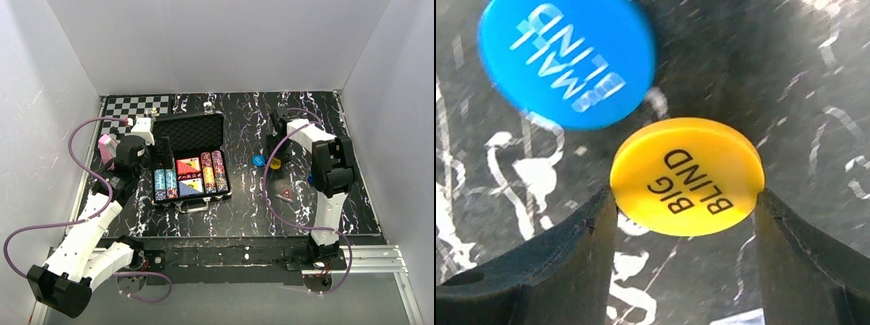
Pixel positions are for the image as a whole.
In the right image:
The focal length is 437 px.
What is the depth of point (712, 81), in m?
0.14
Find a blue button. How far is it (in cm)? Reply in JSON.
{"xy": [566, 46], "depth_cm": 12.3}
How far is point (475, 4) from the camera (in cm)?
12.2
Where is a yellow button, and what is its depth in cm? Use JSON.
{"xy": [687, 161], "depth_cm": 13.5}
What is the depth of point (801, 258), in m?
0.09
